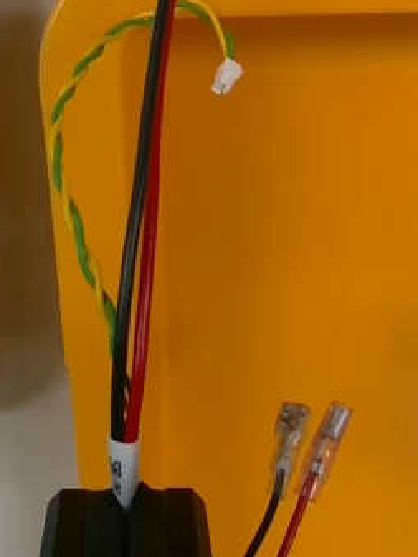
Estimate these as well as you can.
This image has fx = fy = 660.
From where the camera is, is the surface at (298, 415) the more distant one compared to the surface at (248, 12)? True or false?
true

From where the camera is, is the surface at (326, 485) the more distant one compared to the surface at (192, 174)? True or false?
true

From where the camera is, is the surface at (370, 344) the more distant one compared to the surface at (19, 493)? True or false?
false

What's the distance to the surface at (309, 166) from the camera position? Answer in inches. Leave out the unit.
7.9

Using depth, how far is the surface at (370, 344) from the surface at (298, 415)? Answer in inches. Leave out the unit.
1.4

